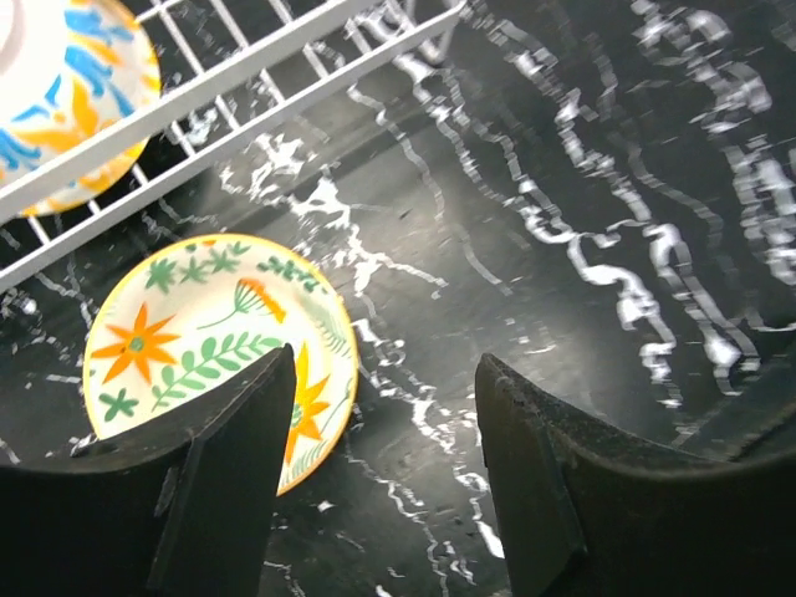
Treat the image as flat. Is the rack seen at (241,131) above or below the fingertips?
In the image, the rack seen at (241,131) is above the fingertips.
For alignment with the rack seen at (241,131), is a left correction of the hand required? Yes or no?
yes
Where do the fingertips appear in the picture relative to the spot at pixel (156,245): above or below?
In the picture, the fingertips are below the spot at pixel (156,245).
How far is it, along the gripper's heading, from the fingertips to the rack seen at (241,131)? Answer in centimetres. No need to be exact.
The rack seen at (241,131) is 13 centimetres ahead.
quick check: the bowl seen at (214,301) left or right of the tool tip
Left, judging by the image.
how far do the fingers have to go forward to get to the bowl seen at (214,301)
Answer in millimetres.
About 81 millimetres along the axis.
